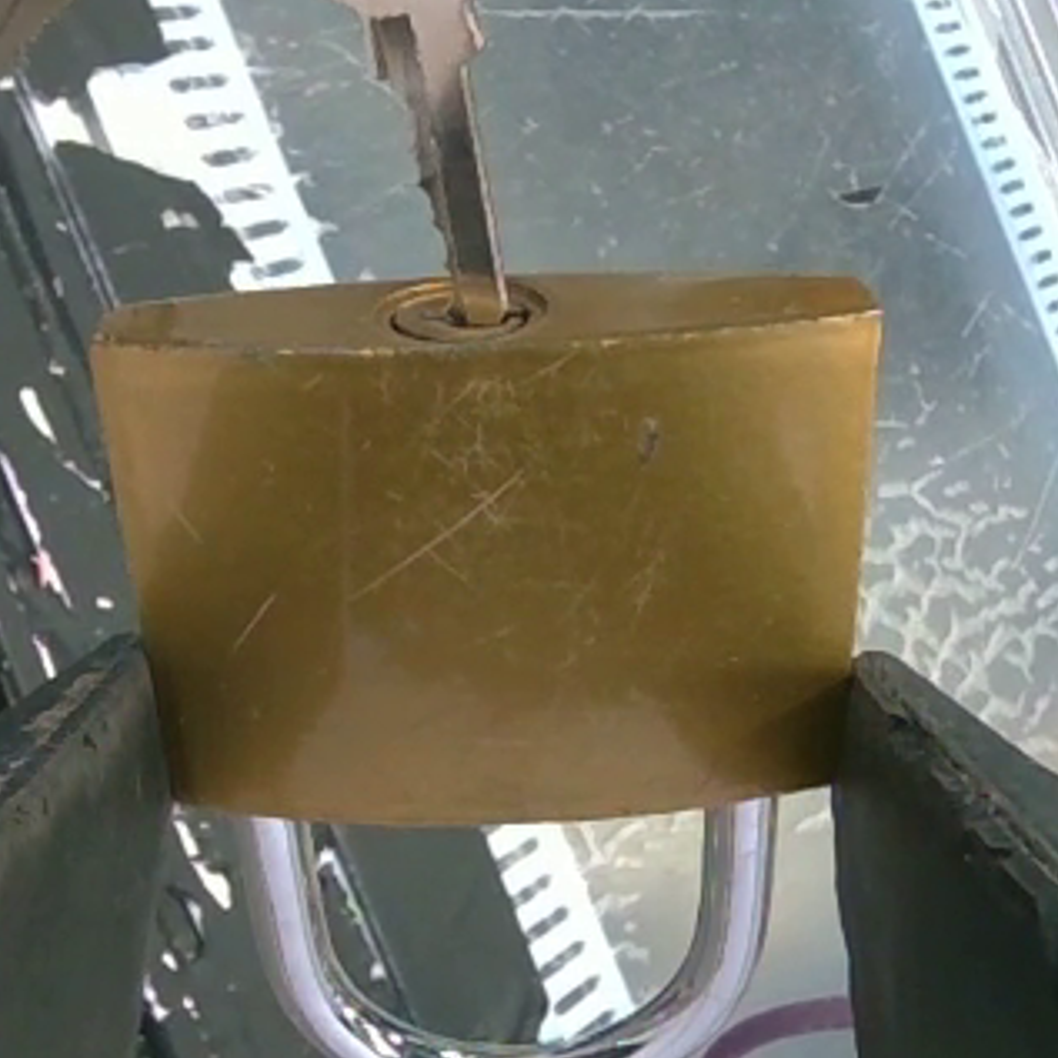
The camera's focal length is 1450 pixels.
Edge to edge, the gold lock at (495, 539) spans 0.066 meters.
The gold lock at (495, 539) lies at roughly 0.122 meters from the camera.
